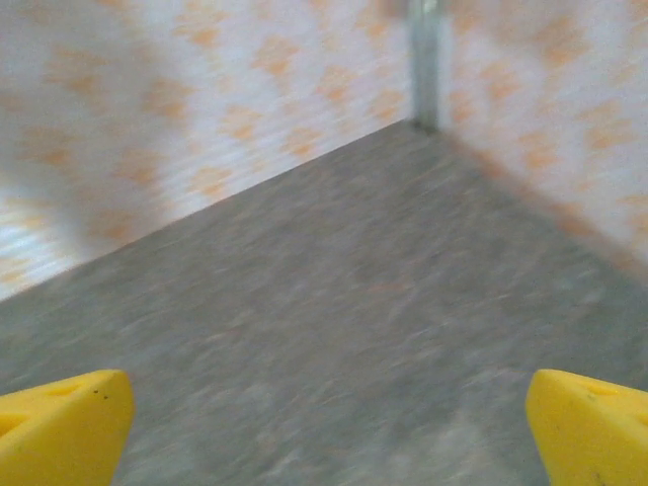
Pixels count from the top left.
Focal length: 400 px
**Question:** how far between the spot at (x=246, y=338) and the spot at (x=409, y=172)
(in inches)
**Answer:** I get 11.9 inches.

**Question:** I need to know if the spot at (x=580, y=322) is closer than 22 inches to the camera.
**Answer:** yes

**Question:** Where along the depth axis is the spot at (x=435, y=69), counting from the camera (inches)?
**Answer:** It's 22.1 inches away.

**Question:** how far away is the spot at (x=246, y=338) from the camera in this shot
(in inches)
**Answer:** It's 16.0 inches away.

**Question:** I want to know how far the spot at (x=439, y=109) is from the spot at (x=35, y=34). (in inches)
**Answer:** approx 20.1 inches

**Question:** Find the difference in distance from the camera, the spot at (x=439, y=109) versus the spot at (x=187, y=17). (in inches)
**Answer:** Approximately 7.1 inches.

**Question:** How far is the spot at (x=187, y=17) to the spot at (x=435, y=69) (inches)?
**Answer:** roughly 13.2 inches

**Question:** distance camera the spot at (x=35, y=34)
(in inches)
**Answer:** The depth is 15.2 inches.

